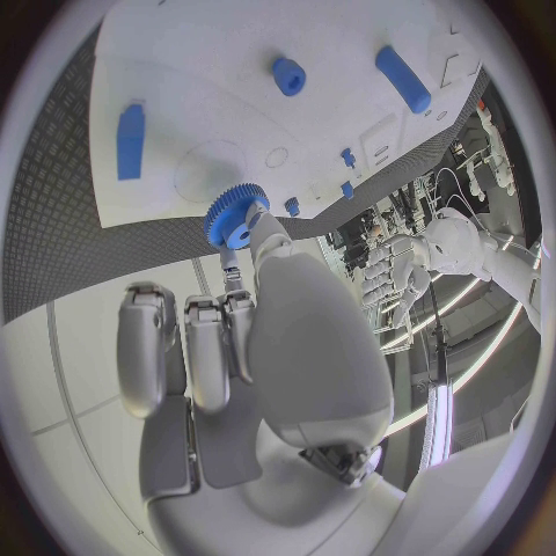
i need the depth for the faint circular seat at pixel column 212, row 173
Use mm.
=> 115 mm
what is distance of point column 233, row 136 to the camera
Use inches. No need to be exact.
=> 4 in
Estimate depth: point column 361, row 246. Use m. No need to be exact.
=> 1.71 m
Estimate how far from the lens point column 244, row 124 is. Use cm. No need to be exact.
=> 9 cm
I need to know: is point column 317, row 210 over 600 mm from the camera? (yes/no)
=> no
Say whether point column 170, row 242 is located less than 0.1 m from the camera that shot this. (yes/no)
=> no
